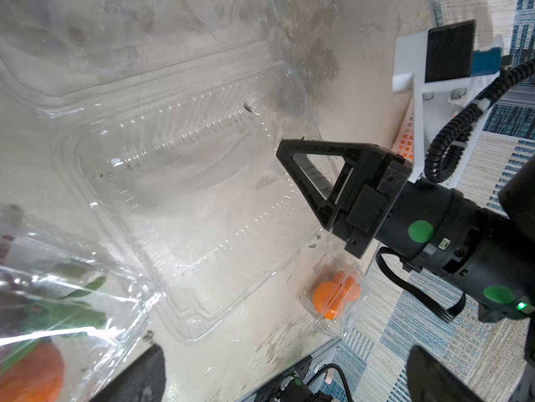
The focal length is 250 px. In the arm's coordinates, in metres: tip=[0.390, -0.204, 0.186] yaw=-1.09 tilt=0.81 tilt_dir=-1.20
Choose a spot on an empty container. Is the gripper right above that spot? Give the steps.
Empty container: pixel (182, 200)
Going straight down, the gripper lands at: (132, 203)
Offset right in the image ≈ 0.037 m
Offset up in the image ≈ -0.013 m
Image right, in the arm's axes = (cos(yaw), sin(yaw)) = (cos(-1.09), sin(-1.09)) = (0.462, -0.887)
Image up, in the arm's axes = (-sin(yaw), cos(yaw)) = (0.887, 0.462)
Move = offset right × image right + offset up × image up = 0.037 × (0.462, -0.887) + (-0.013) × (0.887, 0.462) = (0.006, -0.039) m
New position = tip + move = (0.390, -0.204) + (0.006, -0.039) = (0.396, -0.243) m
Distance to move = √(0.006² + (-0.039)²) = 0.039 m
Lined up (within 0.02 m)? 0.039 ≥ 0.02, so no
